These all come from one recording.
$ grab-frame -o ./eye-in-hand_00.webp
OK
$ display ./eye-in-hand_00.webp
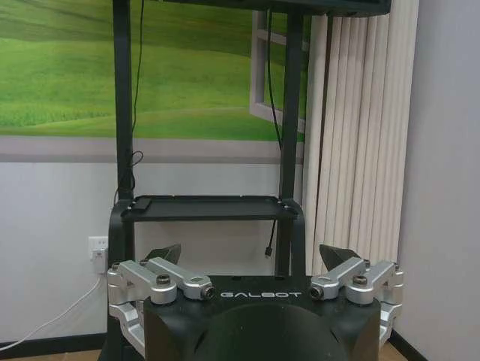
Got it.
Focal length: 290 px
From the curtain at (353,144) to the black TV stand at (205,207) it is 54.2 centimetres.
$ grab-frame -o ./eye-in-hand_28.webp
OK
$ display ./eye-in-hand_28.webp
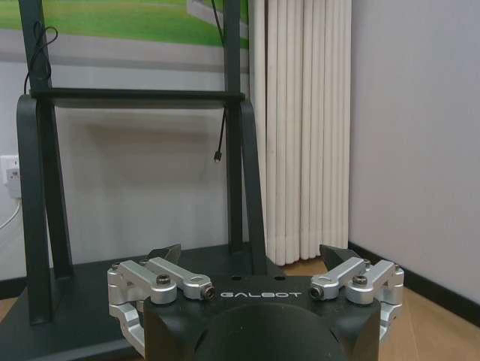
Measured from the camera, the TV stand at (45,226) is 64.7 centimetres away.
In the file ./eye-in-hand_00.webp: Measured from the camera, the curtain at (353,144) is 99.0 centimetres away.
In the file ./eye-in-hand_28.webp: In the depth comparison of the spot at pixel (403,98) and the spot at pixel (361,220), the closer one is the spot at pixel (403,98).
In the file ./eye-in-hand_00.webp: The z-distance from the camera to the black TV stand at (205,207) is 86.8 centimetres.
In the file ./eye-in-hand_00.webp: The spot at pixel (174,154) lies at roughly 102.0 centimetres from the camera.
